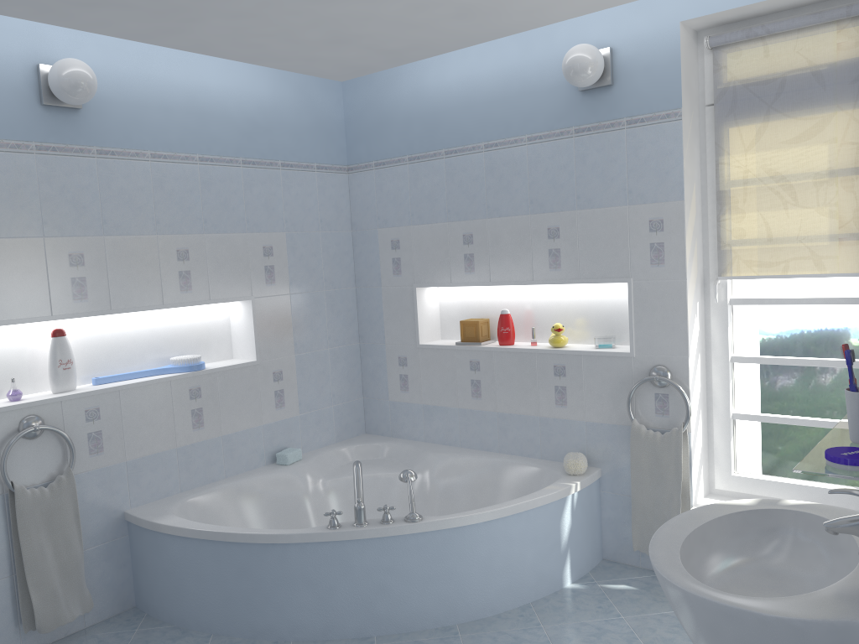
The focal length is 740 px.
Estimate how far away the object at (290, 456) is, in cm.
395.9
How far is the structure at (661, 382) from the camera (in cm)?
327.9
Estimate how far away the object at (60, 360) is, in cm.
319.6
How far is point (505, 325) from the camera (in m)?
3.85
